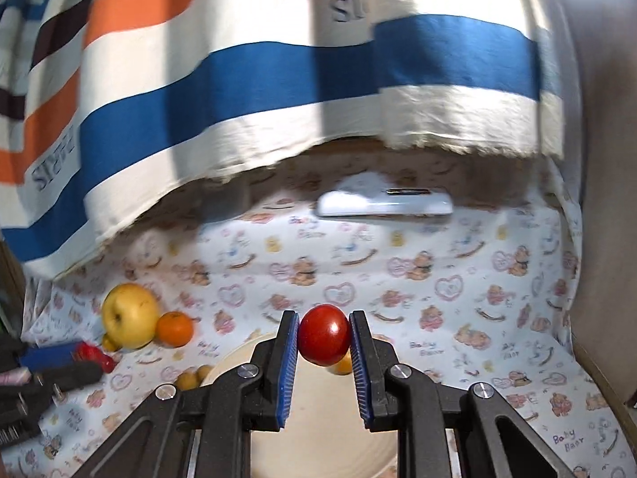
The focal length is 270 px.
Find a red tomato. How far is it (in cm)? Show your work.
Location: (324, 332)
Endpoints: (323, 304), (323, 366)
Apparent size = 366 − 304 = 62 px
Actual size ≈ 2.7 cm
Distance = focal length × actual size / apparent size = 270 × 2.7 / 62 = 11.8 cm
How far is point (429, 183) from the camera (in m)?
0.353
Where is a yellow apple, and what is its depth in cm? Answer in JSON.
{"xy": [131, 310], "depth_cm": 27.1}
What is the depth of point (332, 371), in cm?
26.2
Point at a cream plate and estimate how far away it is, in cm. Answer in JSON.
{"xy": [324, 455], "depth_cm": 17.5}
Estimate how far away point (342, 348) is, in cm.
11.0
